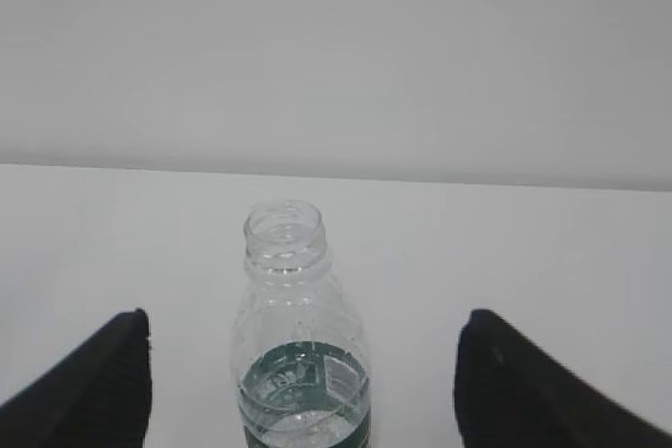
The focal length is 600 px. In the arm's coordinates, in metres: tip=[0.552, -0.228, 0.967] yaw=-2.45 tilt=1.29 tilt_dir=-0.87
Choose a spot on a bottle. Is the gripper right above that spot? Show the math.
Bottle: pixel (302, 363)
Going straight down, the gripper lands: below the picture
Offset right in the picture: about 0.000 m
Offset up in the picture: about 0.065 m
Picture right, in the arm's axes = (cos(yaw), sin(yaw)) = (cos(-2.45), sin(-2.45)) = (-0.770, -0.638)
Picture up, in the arm's axes = (-sin(yaw), cos(yaw)) = (0.638, -0.770)
Move = offset right * picture right + offset up * picture up = 0.000 * (-0.770, -0.638) + 0.065 * (0.638, -0.770) = (0.041, -0.050) m
Target = tip + move = (0.552, -0.228) + (0.041, -0.050) = (0.593, -0.278) m
Distance to move = sqrt(0.041^2 + (-0.050)^2) = 0.065 m
Lined up (within 0.02 m)? 0.065 >= 0.02, so no
